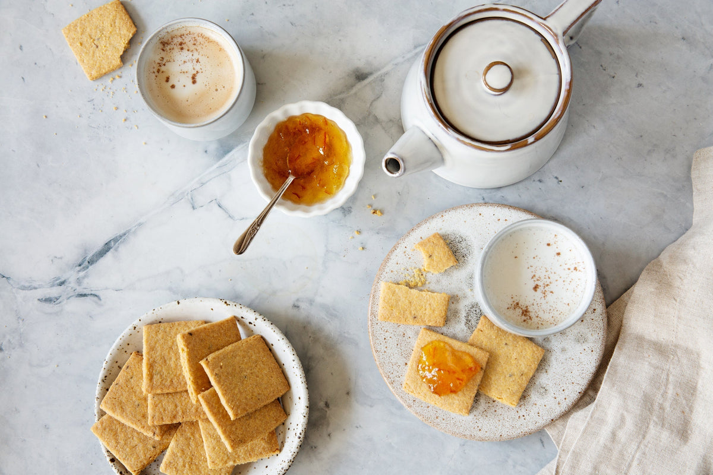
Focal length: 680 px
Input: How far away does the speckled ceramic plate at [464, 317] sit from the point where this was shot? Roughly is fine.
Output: It's about 0.53 m away.
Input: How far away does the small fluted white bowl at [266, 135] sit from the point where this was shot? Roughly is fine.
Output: It's about 0.52 m away.
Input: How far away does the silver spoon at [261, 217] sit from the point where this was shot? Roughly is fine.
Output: It's about 0.51 m away.
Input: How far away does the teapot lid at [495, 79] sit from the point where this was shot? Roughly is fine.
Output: It's about 0.42 m away.
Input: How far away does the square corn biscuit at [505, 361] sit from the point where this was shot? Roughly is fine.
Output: It's about 0.52 m away.
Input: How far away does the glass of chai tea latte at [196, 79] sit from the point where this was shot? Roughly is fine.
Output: It's about 0.53 m away.
